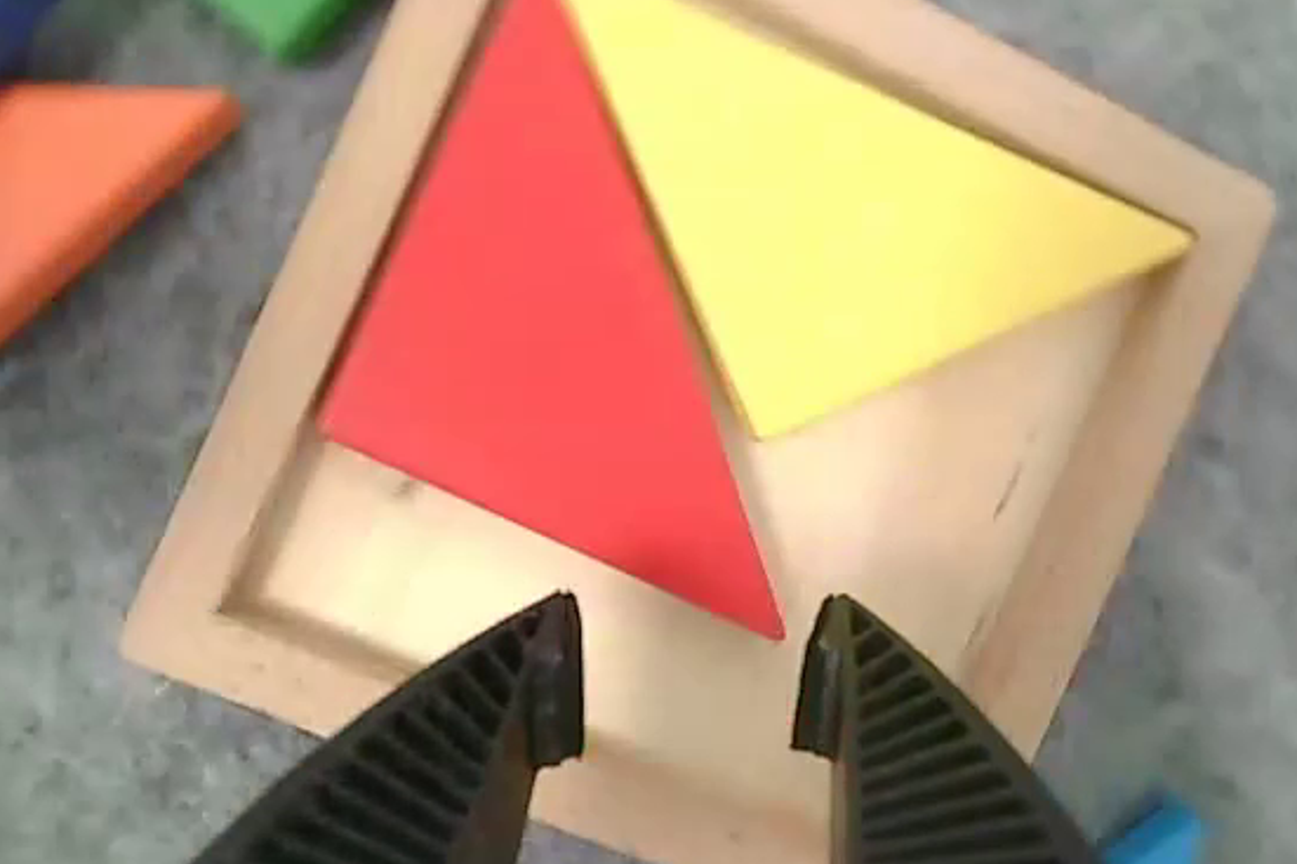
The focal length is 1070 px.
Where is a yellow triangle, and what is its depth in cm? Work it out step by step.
Pixel: (827, 201)
Edges: (736, 396), (877, 90)
Size in pixels = √((877 - 736)² + (396 - 90)²) = 337 px
Physical size ≈ 4.8 cm
Depth = focal length · physical size / size in pixels = 1070 · 4.8 / 337 = 15.2 cm
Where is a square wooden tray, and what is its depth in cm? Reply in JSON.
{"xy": [213, 566], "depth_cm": 14.4}
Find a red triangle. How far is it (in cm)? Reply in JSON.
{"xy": [542, 321], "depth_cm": 14.8}
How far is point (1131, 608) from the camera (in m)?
0.17
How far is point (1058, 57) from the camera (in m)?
0.16
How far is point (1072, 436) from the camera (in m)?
0.17
